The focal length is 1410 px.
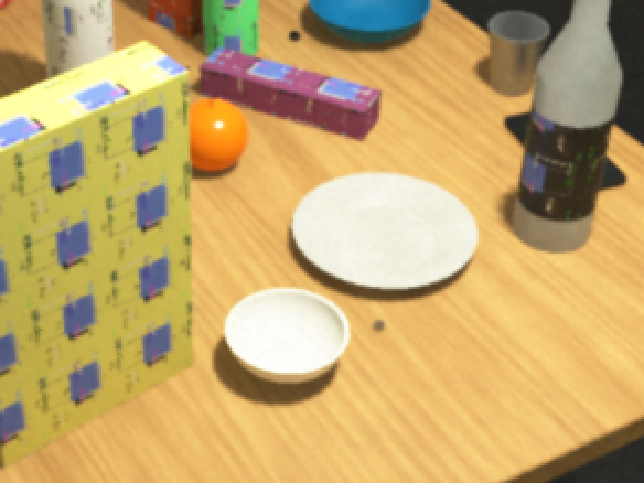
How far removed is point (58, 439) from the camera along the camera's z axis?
1.188 meters

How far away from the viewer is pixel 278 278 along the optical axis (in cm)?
136.3

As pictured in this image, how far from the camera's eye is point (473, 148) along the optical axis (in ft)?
5.067

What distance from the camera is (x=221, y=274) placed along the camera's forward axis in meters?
1.364

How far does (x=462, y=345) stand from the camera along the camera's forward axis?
1304 mm

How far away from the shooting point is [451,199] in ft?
4.740

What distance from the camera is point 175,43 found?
1.692 meters

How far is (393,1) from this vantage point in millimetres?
1758

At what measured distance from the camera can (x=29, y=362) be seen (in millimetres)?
1115
